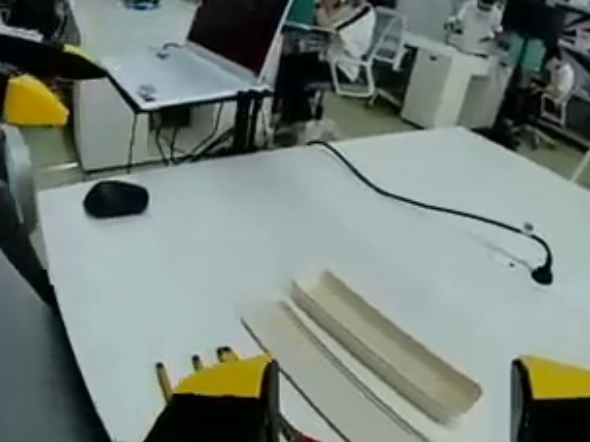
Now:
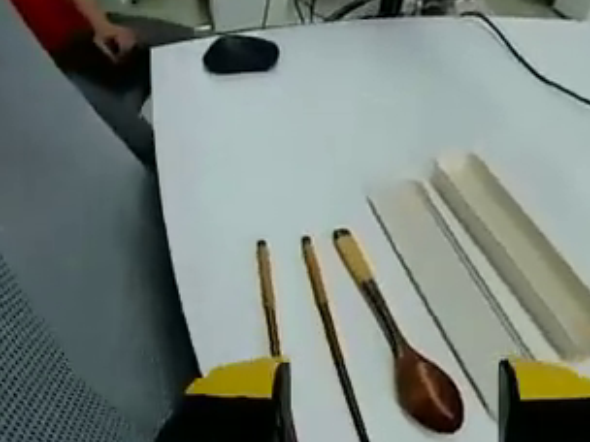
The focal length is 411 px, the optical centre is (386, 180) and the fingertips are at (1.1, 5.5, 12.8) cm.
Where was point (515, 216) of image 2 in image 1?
[369, 315]
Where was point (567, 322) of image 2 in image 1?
[432, 392]
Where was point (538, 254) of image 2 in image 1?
[395, 343]
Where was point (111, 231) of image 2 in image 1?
[23, 353]
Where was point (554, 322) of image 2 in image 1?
[420, 394]
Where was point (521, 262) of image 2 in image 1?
[381, 352]
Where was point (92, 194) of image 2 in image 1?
[5, 322]
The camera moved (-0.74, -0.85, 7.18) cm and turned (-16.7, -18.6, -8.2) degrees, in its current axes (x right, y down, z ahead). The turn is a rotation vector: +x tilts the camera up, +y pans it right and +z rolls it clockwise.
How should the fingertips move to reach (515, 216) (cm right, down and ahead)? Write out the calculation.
Match in image 1: (369, 315)
Lens distortion: too large to triangulate
Depth by eye ≈ 37.0 cm
Right of the camera ≈ 12.0 cm
Down from the camera ≈ 3.3 cm
From the fingertips = (right, down, depth) - fingertips = (12.0, 3.3, 37.0) - (1.1, 5.5, 12.8) = (10.9, -2.2, 24.2) cm
Would closing now pinch that exact spot? no
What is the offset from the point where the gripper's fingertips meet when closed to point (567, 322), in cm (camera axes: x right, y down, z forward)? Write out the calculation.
Match in image 1: (432, 392)
Lens distortion: too large to triangulate
Depth by eye ≈ 30.6 cm
Right of the camera ≈ 15.2 cm
Down from the camera ≈ 12.0 cm
From the fingertips = (right, down, depth) - fingertips = (15.2, 12.0, 30.6) - (1.1, 5.5, 12.8) = (14.1, 6.5, 17.8) cm
Would closing now pinch that exact spot? no
